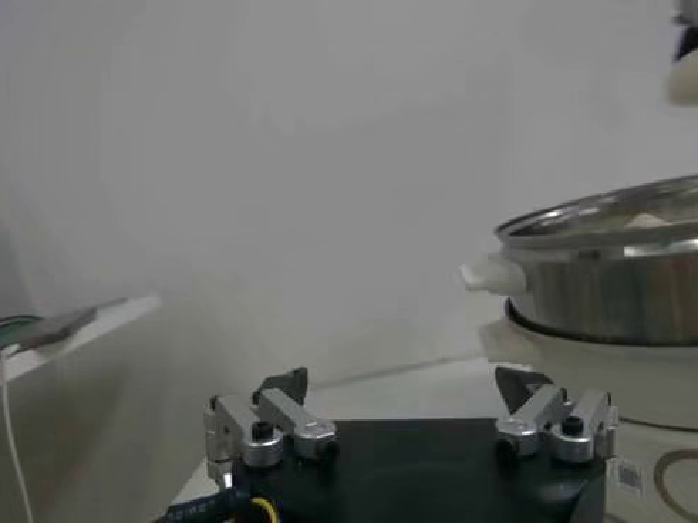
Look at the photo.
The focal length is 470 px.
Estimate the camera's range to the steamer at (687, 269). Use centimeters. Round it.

24 cm

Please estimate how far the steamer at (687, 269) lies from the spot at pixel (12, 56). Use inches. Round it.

36 in

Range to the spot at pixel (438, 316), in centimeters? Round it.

72 cm

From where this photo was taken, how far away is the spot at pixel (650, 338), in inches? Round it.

10 in

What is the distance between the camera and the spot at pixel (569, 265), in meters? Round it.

0.29 m

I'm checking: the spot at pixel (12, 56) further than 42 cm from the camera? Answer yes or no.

yes

